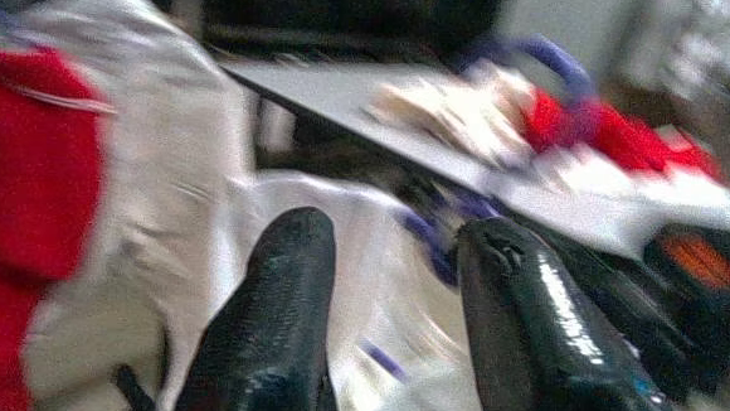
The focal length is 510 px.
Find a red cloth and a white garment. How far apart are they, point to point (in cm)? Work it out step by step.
Red cloth: at (629, 143), depth ≈ 82.8 cm
White garment: at (176, 138), depth ≈ 62.6 cm
Gap in the image plane ≈ 66.9 cm
Depth gap = 82.8 - 62.6 = 20.2 cm
Straight-line distance = √(gap in the image plane² + depth gap²) = √(66.9² + 20.2²) = 69.9 cm
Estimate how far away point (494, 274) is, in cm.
7.7
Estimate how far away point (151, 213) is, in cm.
64.8
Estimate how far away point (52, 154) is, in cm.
54.9
